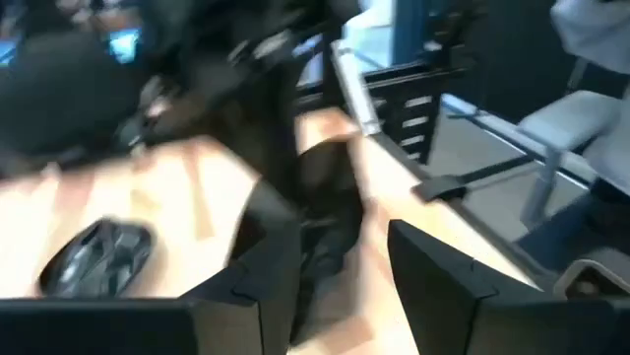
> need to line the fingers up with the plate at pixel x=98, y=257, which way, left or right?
Left.
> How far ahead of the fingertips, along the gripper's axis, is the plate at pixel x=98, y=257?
128 millimetres.
